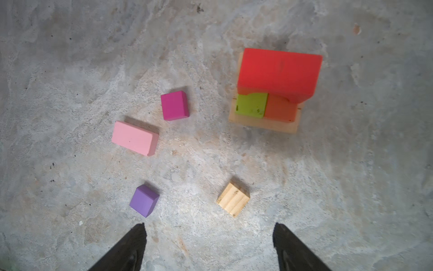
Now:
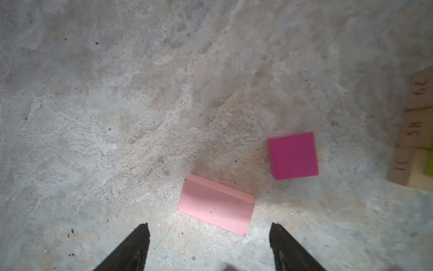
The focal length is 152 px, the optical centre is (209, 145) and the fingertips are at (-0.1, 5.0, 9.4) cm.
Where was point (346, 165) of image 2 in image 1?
[208, 113]
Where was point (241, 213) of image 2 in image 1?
[146, 141]
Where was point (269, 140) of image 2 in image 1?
[161, 96]
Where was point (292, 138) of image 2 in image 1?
[172, 94]
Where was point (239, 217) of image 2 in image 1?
[145, 143]
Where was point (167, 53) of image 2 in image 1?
[111, 45]
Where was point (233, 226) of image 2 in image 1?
[141, 149]
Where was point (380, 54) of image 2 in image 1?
[223, 46]
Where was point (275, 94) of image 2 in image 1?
[170, 71]
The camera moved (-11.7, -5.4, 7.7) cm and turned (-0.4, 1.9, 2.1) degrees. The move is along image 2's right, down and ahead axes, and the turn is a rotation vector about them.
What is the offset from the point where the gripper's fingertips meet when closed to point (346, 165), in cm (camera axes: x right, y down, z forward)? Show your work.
Match in image 1: (208, 113)
Lens distortion: small
Without the rotation = (208, 113) rotated by (0.4, -1.9, -2.1) degrees = (202, 112)
Parallax in x = 202 - 346 = -144 px
Pixels from centre = 202 - 209 = -7 px
Depth = (focal length * move right - pixels from centre * move ahead) / parallax = (152 * (-11.7) - (-7) * 7.7) / (-144) = (-1778.4 - (-53.9)) / (-144) = -1724.5 / (-144) = 12.0 cm
Right of the camera: about 10.9 cm
Down from the camera: about 1.4 cm
From the fingertips = (right, down, depth) - fingertips = (10.9, 1.4, 12.0) - (-0.1, 5.0, 9.4) = (11.0, -3.6, 2.6) cm
Is that point where the fingertips would close? no
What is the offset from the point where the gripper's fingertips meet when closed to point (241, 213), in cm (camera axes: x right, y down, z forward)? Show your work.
Match in image 1: (146, 141)
Lens distortion: small
Without the rotation = (146, 141) rotated by (0.4, -1.9, -2.1) degrees = (140, 142)
Parallax in x = 140 - 241 = -101 px
Pixels from centre = 140 - 209 = -69 px
Depth = (focal length * move right - pixels from centre * move ahead) / parallax = (152 * (-11.7) - (-69) * 7.7) / (-101) = (-1778.4 - (-531.3)) / (-101) = -1247.1 / (-101) = 12.3 cm
Right of the camera: about 2.7 cm
Down from the camera: about 5.1 cm
From the fingertips = (right, down, depth) - fingertips = (2.7, 5.1, 12.3) - (-0.1, 5.0, 9.4) = (2.8, 0.1, 2.9) cm
Is that point where the fingertips would close? no
